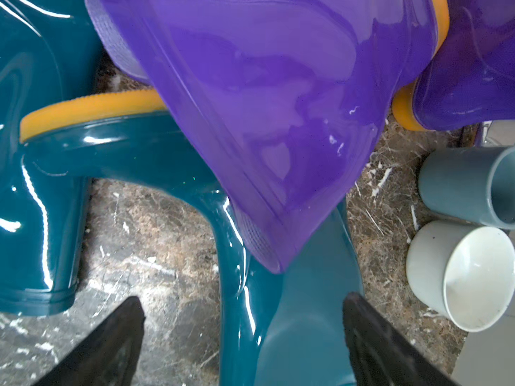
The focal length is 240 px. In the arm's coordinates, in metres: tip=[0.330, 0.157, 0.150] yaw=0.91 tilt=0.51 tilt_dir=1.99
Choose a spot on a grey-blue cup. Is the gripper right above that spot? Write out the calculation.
Grey-blue cup: pixel (478, 184)
Where the gripper would land: (205, 225)
Offset right in the image ≈ 0.252 m
Offset up in the image ≈ 0.040 m
Image right, in the arm's axes = (cos(yaw), sin(yaw)) = (cos(0.91), sin(0.91)) = (0.614, 0.790)
Image up, in the arm's axes = (-sin(yaw), cos(yaw)) = (-0.790, 0.614)
Move = offset right · image right + offset up · image up = 0.252 · (0.614, 0.790) + 0.040 · (-0.790, 0.614) = (0.123, 0.224) m
Target = tip + move = (0.330, 0.157) + (0.123, 0.224) = (0.453, 0.381) m
Length of the move = √(0.123² + 0.224²) = 0.256 m
Lined up (within 0.02 m)? 0.256 ≥ 0.02, so no
